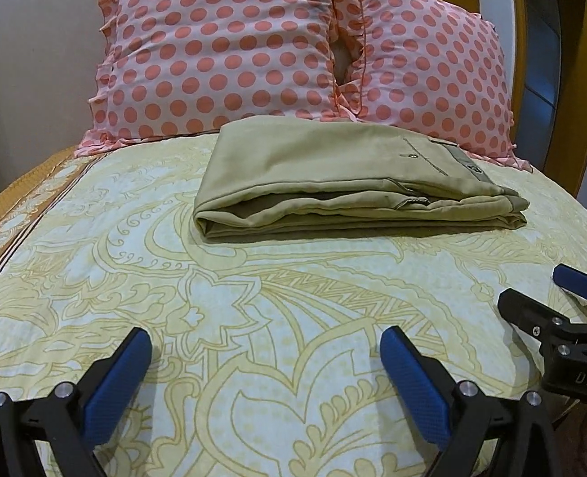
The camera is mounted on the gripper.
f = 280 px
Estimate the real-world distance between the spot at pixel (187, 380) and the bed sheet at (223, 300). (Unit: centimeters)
roughly 4.6 centimeters
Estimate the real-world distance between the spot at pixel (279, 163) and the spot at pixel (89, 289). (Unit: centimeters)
roughly 17.8 centimeters
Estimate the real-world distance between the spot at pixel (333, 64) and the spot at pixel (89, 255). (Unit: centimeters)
roughly 50.8 centimeters
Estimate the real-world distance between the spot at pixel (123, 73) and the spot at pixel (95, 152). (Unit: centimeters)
roughly 14.7 centimeters
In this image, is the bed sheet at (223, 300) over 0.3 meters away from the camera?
No
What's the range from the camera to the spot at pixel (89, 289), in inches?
Roughly 4.9 inches from the viewpoint.
